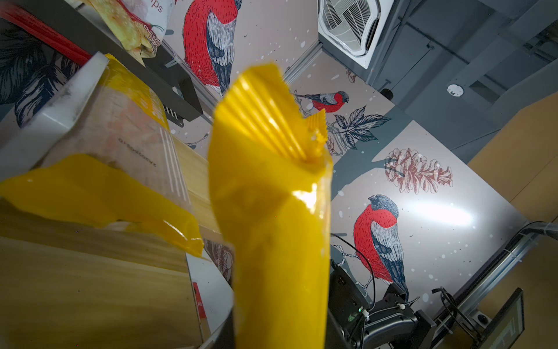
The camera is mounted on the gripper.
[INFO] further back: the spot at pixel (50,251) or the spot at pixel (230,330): The spot at pixel (50,251).
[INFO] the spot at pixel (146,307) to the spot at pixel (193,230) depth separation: 148 mm.
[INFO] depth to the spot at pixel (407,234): 730 mm.
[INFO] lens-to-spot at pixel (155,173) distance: 130 mm.
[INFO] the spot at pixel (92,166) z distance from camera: 90 mm.
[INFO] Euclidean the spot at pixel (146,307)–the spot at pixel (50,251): 132 mm.
